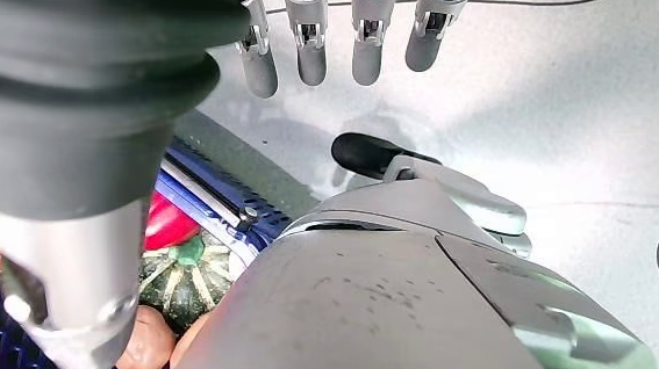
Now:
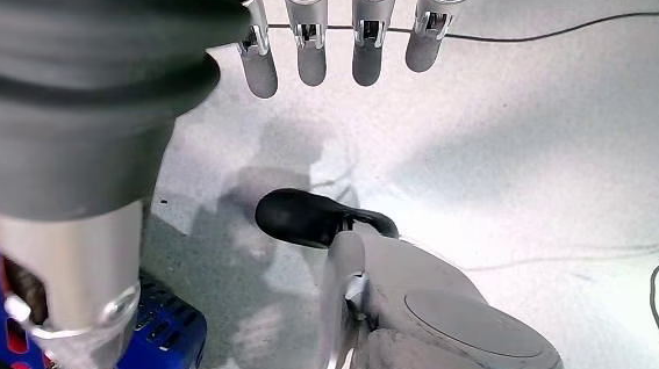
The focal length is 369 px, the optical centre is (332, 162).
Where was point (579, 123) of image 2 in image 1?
[630, 79]
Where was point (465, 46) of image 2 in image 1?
[517, 11]
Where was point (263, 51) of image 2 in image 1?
on the gripper
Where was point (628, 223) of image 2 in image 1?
out of view
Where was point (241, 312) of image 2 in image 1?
hidden
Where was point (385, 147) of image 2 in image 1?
[439, 102]
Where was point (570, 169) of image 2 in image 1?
[616, 123]
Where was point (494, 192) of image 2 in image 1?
[538, 142]
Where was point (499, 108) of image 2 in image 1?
[548, 66]
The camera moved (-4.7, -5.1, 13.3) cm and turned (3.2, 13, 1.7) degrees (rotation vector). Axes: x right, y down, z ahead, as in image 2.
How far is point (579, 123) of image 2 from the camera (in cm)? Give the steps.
In image 1: (630, 79)
Lens distortion: small
Corrected for the turn = (630, 79) rotated by (-3.2, -13, -1.7) degrees = (507, 104)
Disparity in x = 507 - 579 = -72 px
Pixels from centre = 507 - 332 = 175 px
Depth = (focal length * move right - pixels from centre * move ahead) / disparity = (369 * (-4.7) - 175 * 13.3) / (-72) = (-1734.3 - 2327.5) / (-72) = -4061.8 / (-72) = 56.4 cm
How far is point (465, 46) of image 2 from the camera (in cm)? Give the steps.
In image 1: (517, 11)
Lens distortion: small
Corrected for the turn = (517, 11) rotated by (-3.2, -13, -1.7) degrees = (415, 42)
Disparity in x = 415 - 465 = -50 px
Pixels from centre = 415 - 332 = 83 px
Depth = (focal length * move right - pixels from centre * move ahead) / disparity = (369 * (-4.7) - 83 * 13.3) / (-50) = (-1734.3 - 1103.9) / (-50) = -2838.2 / (-50) = 56.8 cm
